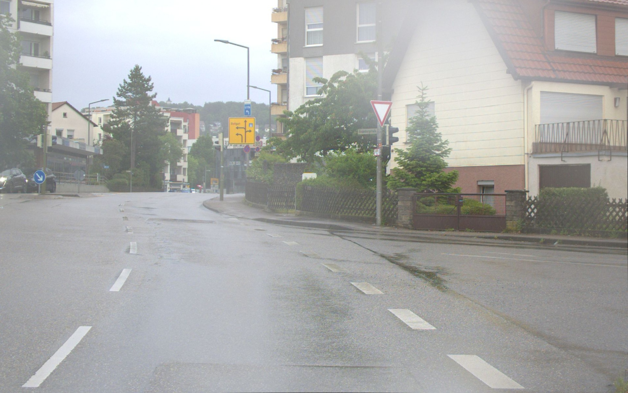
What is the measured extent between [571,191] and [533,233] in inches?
65.4

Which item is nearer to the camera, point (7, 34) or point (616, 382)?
point (616, 382)

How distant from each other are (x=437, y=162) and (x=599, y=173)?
14.8 ft

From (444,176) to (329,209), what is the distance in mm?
4438

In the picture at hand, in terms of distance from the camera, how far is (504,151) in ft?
111

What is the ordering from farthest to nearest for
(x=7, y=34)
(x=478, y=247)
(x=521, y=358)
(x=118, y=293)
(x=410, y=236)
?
(x=7, y=34)
(x=410, y=236)
(x=478, y=247)
(x=118, y=293)
(x=521, y=358)

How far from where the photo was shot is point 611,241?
83.2 feet

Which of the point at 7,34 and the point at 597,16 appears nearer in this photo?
the point at 597,16

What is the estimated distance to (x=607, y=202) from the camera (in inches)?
1159

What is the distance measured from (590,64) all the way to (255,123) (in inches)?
1213

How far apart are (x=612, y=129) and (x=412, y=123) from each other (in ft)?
23.7

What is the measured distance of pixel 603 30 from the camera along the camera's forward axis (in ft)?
113

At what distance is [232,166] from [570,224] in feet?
81.6

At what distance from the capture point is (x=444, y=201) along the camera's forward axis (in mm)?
31815

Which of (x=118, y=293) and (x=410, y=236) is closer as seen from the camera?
(x=118, y=293)

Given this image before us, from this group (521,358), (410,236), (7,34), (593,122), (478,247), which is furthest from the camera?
(7,34)

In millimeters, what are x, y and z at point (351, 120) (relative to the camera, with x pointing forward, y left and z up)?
(42078, -1474, 2675)

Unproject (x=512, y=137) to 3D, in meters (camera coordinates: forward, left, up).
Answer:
(33.44, -5.97, 1.64)

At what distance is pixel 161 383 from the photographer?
8.17 metres

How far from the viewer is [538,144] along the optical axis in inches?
1285

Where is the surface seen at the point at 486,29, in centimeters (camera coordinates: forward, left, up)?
(3465, -540, 499)

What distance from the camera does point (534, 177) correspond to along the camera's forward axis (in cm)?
3261

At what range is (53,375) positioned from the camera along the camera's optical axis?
8.27 metres
